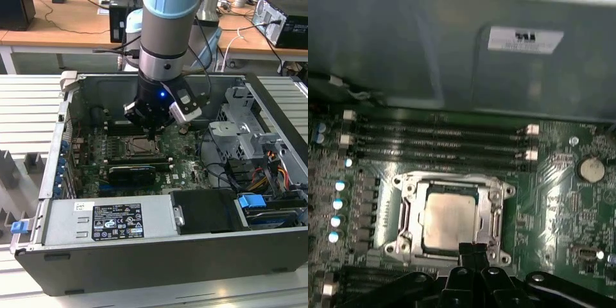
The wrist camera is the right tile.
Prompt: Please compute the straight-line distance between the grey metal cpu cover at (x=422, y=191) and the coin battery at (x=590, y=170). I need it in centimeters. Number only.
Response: 13.8

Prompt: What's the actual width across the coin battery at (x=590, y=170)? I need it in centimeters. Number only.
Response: 2.1

